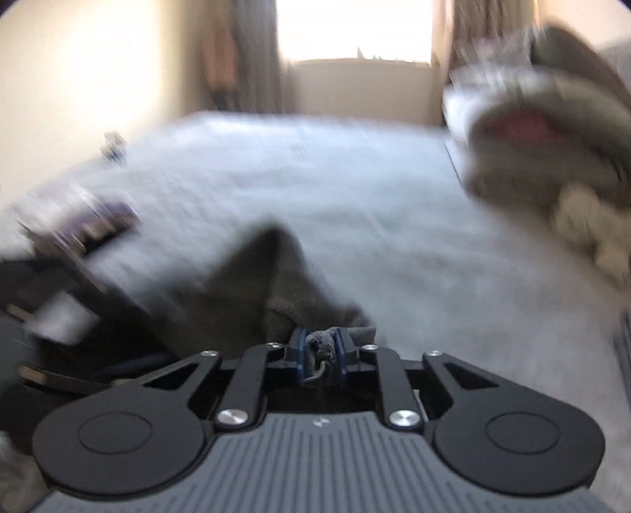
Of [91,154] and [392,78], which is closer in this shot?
[91,154]

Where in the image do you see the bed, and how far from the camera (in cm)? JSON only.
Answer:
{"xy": [315, 176], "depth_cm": 63.5}

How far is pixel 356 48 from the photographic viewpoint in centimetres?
205.9

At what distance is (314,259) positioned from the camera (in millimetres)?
363

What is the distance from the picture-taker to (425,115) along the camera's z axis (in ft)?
6.924

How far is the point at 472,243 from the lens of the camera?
398mm

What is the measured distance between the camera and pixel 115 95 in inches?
58.73

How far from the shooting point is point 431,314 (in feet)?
0.927

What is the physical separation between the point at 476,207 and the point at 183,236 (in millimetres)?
530

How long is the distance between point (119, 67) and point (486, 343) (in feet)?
8.232

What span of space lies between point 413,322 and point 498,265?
183 millimetres

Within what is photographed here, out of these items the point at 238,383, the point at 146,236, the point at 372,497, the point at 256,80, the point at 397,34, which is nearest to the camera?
the point at 372,497

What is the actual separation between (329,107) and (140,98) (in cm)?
161.2

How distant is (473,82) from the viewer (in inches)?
27.65

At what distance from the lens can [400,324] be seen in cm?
27.0

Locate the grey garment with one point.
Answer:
[273, 276]

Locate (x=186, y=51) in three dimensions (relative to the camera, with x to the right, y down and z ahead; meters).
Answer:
(-1.192, -1.899, 1.928)

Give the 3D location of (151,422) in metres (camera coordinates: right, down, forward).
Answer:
(-0.037, 0.036, 0.050)

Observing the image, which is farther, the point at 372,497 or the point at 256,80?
the point at 256,80
